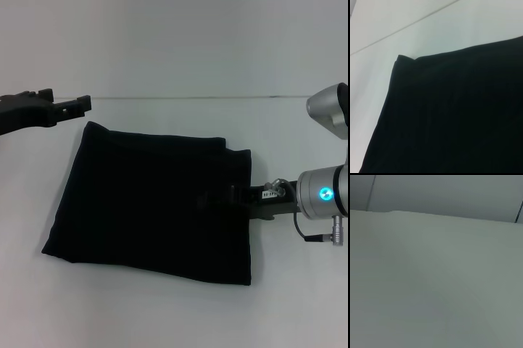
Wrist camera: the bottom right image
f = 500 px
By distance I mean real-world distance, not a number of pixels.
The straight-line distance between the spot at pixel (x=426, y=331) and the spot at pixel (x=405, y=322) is 26 millimeters.
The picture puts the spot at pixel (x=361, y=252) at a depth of 740 millimeters.
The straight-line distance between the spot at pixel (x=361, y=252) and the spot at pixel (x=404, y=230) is 169 millimeters.
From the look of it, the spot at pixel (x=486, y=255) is 905 millimeters from the camera.
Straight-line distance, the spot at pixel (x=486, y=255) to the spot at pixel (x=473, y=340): 328 millimeters.
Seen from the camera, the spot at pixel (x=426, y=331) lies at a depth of 583 millimeters.
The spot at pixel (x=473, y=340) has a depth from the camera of 597 millimeters.
